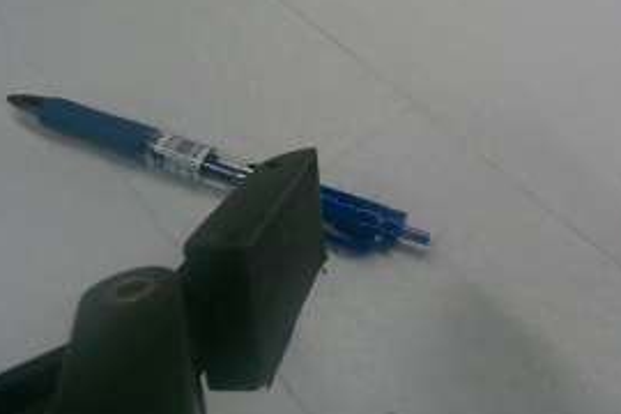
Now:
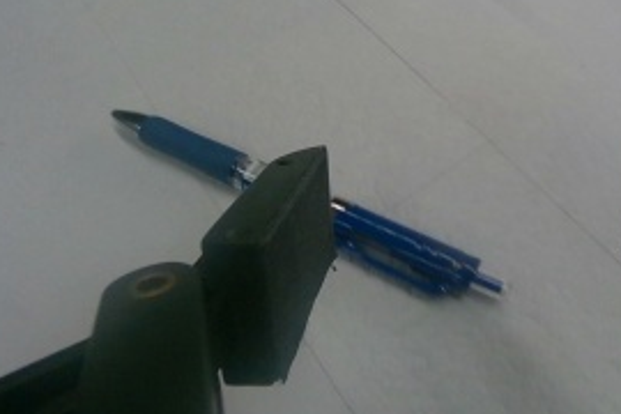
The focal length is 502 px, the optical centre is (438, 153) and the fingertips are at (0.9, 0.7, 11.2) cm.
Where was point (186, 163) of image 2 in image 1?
[92, 144]
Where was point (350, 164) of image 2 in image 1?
[272, 134]
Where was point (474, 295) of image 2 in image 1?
[402, 249]
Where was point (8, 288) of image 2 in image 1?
out of view
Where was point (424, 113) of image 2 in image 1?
[347, 82]
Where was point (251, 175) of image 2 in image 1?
[166, 149]
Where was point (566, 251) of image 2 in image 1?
[494, 201]
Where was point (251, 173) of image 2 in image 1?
[165, 147]
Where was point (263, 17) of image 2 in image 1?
out of view
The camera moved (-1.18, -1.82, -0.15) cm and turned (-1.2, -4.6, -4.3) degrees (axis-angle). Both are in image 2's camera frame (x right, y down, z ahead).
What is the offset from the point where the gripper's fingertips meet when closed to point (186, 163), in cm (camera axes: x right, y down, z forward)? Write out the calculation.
Match in image 1: (92, 144)
Lens distortion: small
Corrected for the turn = (92, 144) rotated by (1.2, 4.6, 4.3) degrees = (150, 111)
Parallax in y = 111 - 163 = -52 px
Pixels from centre = 111 - 153 = -42 px
Depth = (focal length * move down - pixels from centre * move ahead) / parallax = (502 * (-1.82) - (-42) * (-0.15)) / (-52) = (-913.64 - 6.3) / (-52) = -919.94 / (-52) = 17.7 cm
Right of the camera = (x - centre x) * depth / focal length = (186 - 438) * 17.7 / 502 = -8.9 cm
Down from the camera = (y - centre y) * depth / focal length = (163 - 153) * 17.7 / 502 = 0.4 cm
From the fingertips = (right, down, depth) - fingertips = (-8.9, 0.4, 17.7) - (0.9, 0.7, 11.2) = (-9.8, -0.3, 6.5) cm
Between the fingers? no
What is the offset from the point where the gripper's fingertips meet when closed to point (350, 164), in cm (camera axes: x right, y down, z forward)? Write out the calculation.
Match in image 1: (272, 134)
Lens distortion: small
Corrected for the turn = (272, 134) rotated by (1.2, 4.6, 4.3) degrees = (318, 113)
Parallax in y = 113 - 164 = -51 px
Pixels from centre = 113 - 153 = -40 px
Depth = (focal length * move down - pixels from centre * move ahead) / parallax = (502 * (-1.82) - (-40) * (-0.15)) / (-51) = (-913.64 - 6) / (-51) = -919.64 / (-51) = 18.0 cm
Right of the camera = (x - centre x) * depth / focal length = (350 - 438) * 18.0 / 502 = -3.2 cm
Down from the camera = (y - centre y) * depth / focal length = (164 - 153) * 18.0 / 502 = 0.4 cm
From the fingertips = (right, down, depth) - fingertips = (-3.2, 0.4, 18.0) - (0.9, 0.7, 11.2) = (-4.1, -0.3, 6.8) cm
Between the fingers? no
